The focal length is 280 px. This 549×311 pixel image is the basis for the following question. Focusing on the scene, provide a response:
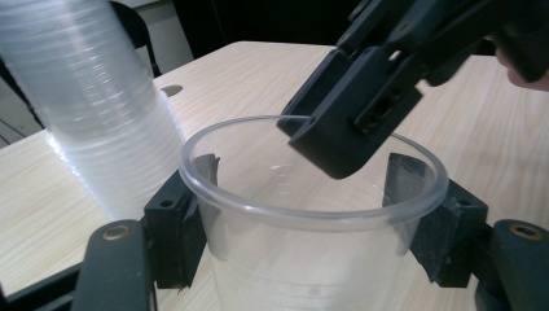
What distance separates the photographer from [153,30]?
144.7 cm

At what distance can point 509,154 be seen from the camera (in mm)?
223

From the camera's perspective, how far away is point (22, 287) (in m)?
0.19

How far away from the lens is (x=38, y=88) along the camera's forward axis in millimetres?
136

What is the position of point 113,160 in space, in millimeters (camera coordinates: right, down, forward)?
(-90, 2, 156)

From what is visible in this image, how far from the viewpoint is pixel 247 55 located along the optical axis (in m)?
0.54

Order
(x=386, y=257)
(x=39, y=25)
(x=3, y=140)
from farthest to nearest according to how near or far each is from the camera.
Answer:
(x=3, y=140)
(x=39, y=25)
(x=386, y=257)

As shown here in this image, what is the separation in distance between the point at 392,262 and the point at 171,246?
2.17 inches

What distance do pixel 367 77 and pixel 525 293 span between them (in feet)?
0.20

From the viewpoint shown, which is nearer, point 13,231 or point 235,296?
point 235,296

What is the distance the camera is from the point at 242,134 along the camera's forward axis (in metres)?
0.11

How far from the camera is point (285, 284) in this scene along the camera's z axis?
0.07 metres

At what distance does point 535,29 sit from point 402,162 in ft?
0.17

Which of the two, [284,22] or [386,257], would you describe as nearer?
[386,257]

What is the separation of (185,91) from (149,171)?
0.962 feet

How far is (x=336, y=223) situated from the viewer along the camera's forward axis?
5.6 cm

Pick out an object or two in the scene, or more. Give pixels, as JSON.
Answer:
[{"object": "clear plastic cup", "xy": [311, 258]}]

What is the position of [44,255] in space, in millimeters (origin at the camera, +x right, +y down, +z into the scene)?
(-175, 76, 212)
